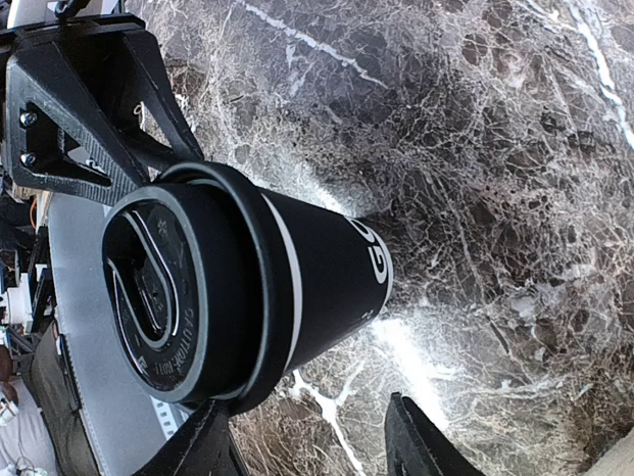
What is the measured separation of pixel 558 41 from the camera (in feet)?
0.42

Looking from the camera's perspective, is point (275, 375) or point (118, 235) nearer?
point (275, 375)

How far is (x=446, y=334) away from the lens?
0.16 metres

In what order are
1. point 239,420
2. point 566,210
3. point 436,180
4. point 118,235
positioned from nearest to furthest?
point 118,235 < point 566,210 < point 436,180 < point 239,420

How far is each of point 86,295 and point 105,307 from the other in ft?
0.32

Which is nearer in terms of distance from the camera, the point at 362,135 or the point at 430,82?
the point at 430,82

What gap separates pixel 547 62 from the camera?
132 mm

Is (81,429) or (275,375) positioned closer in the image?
(275,375)

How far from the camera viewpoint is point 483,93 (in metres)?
0.15

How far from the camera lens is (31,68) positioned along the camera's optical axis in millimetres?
87

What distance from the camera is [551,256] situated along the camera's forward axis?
0.443 ft

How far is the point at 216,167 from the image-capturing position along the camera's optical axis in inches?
3.80

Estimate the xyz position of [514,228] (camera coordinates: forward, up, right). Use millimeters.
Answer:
(146, 4, 92)

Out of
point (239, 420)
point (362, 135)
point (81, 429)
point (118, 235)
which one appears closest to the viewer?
point (118, 235)

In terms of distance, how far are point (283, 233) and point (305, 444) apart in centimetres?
18.5

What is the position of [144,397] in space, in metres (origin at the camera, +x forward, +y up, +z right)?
(0.346, -0.188, -0.201)

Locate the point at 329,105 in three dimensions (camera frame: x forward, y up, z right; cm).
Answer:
(20.8, 8.2, 0.8)

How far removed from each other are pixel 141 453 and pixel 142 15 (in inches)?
24.47

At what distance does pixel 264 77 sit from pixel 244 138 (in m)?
0.05

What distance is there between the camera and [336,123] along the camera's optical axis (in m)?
0.20

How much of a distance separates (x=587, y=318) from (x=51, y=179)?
0.24 metres

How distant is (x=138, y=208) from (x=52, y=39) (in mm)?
90

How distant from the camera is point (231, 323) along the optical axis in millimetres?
83
